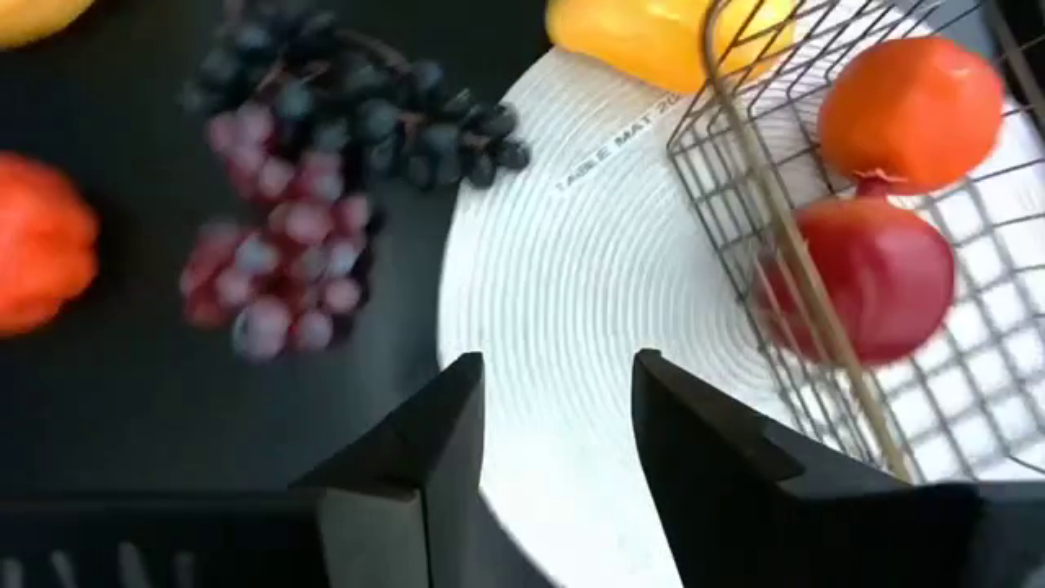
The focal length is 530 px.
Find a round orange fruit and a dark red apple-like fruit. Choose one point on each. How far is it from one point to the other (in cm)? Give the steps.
Round orange fruit: at (910, 111), depth ≈ 23.2 cm
Dark red apple-like fruit: at (874, 278), depth ≈ 21.6 cm
Offset in the image plane ≈ 7.9 cm
Depth offset = 23.2 - 21.6 = 1.6 cm
Total distance = √(offset in the image plane² + depth offset²) = √(7.9² + 1.6²) = 8.1 cm
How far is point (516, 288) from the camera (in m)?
0.28
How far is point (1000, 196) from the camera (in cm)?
29.7
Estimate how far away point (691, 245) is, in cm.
28.5
